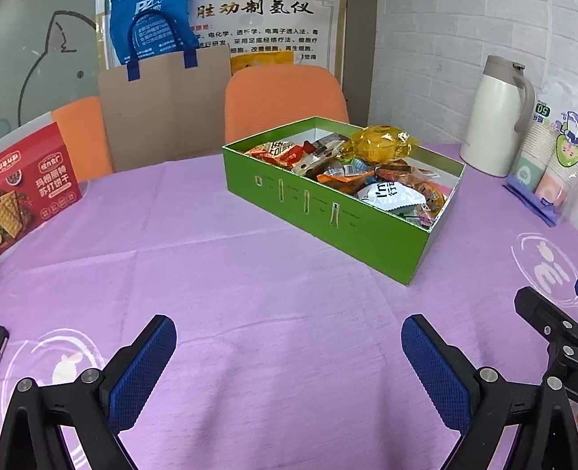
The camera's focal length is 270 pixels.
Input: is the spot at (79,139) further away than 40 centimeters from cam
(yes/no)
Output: Yes.
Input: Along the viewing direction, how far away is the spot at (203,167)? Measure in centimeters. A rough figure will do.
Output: Roughly 46 centimeters.
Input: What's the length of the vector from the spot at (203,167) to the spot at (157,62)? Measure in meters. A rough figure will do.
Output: approx 0.48 meters
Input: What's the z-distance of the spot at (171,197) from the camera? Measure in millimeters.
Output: Approximately 379 millimeters.
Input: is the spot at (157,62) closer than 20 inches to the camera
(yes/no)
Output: No.
